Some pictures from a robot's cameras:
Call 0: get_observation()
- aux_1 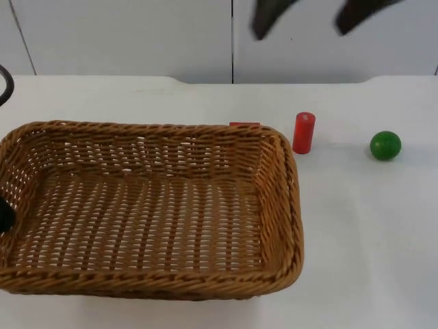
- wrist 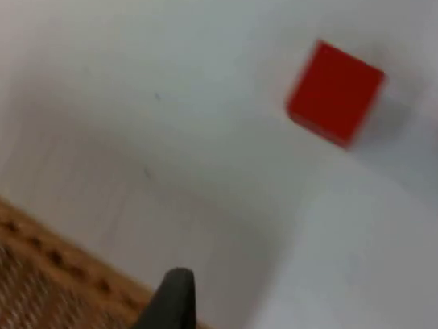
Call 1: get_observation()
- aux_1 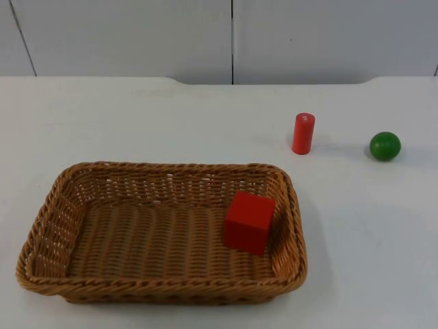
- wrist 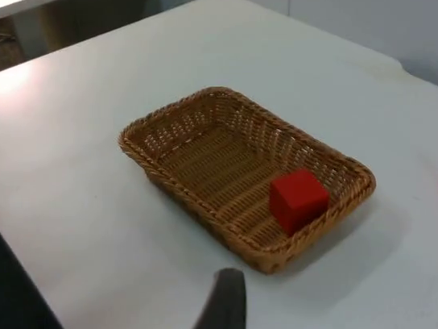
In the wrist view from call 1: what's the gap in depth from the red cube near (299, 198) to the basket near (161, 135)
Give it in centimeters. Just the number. 15.3
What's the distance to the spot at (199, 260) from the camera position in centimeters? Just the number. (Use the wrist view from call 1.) 54.5
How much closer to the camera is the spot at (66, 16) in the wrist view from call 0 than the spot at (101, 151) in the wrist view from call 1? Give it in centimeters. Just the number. 29.5
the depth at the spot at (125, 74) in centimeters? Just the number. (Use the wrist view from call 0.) 40.0
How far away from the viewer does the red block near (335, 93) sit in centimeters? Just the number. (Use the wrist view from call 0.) 32.0
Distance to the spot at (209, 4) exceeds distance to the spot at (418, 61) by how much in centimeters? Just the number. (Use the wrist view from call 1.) 27.4
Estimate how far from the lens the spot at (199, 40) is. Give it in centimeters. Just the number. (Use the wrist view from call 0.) 39.2
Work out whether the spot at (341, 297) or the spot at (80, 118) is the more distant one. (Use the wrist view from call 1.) spot at (80, 118)
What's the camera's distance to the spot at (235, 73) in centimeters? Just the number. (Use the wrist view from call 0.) 38.3
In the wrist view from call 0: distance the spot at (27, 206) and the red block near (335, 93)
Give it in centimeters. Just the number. 25.8
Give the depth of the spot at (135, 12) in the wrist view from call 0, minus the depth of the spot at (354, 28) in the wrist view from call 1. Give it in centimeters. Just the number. -52.6
